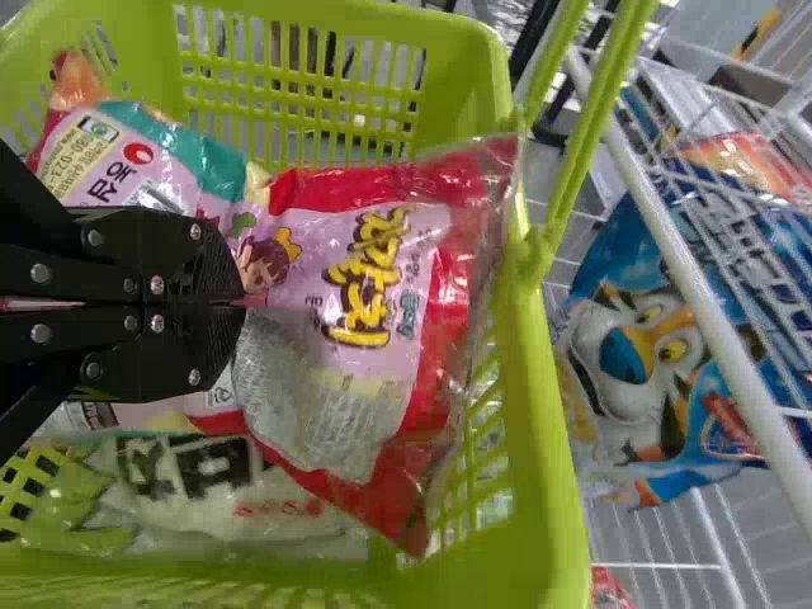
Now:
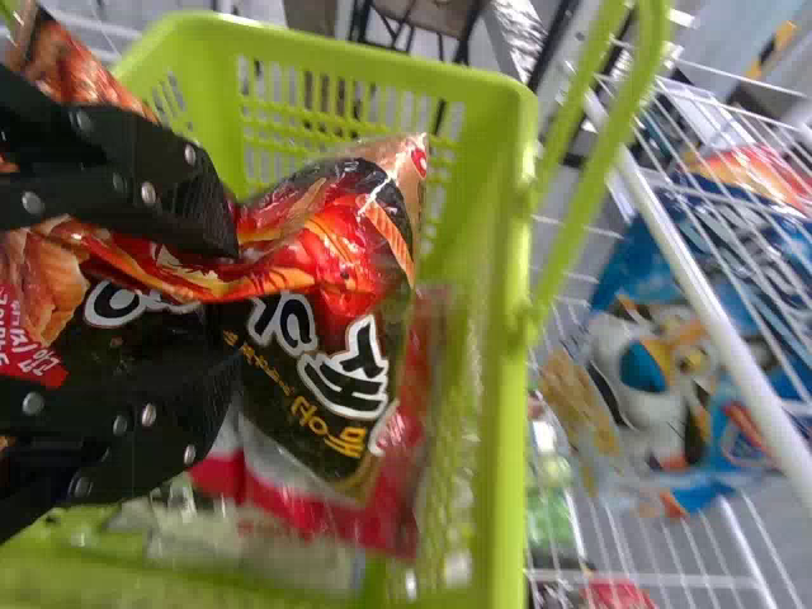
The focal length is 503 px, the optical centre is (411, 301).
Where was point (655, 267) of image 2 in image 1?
[639, 253]
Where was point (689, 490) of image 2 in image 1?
[665, 480]
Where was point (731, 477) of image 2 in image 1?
[706, 469]
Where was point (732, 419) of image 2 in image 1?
[711, 411]
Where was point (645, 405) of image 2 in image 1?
[624, 394]
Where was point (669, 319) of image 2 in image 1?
[652, 307]
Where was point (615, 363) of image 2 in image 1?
[596, 350]
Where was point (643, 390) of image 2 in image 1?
[623, 378]
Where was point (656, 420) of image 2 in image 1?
[635, 409]
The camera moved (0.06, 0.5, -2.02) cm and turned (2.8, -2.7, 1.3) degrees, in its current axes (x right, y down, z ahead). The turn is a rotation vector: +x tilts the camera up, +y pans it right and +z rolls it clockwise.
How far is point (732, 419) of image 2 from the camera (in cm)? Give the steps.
Same point in image 1: (711, 411)
Lens distortion: small
With the camera's turn undone = (711, 411) rotated by (-2.8, 2.7, -1.3) degrees = (751, 433)
Disparity in x = 751 − 732 = 19 px
Pixels from centre = 751 − 411 = 340 px
Depth = (focal length × move right − pixels from centre × move ahead) / disparity = (503 × 0.06 − 340 × (-2.02)) / 19 = (30.18 − (-686.8)) / 19 = 716.98 / 19 = 37.7 cm
